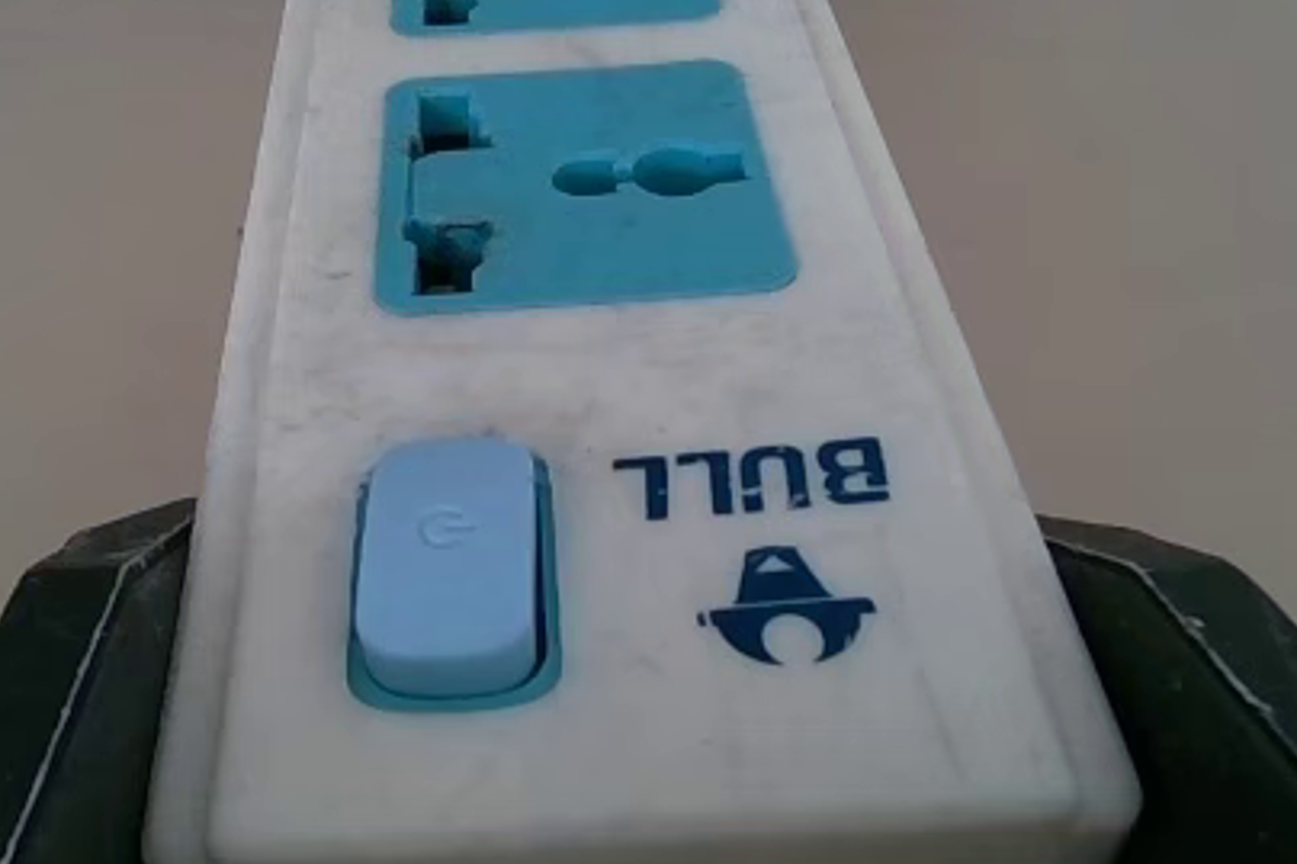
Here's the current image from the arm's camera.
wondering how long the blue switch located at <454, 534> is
17 millimetres
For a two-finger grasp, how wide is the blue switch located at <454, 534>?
12 millimetres
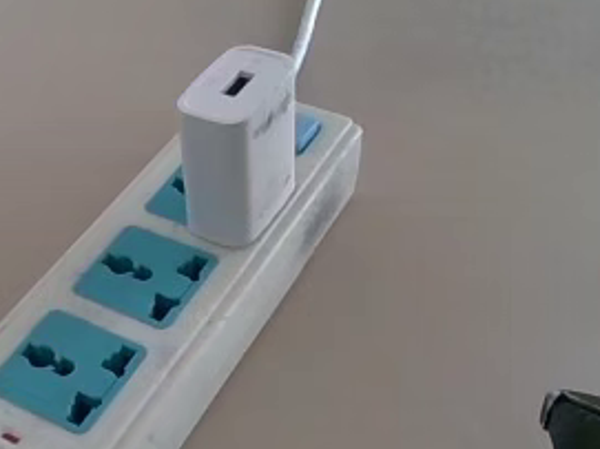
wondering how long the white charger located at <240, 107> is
59 millimetres
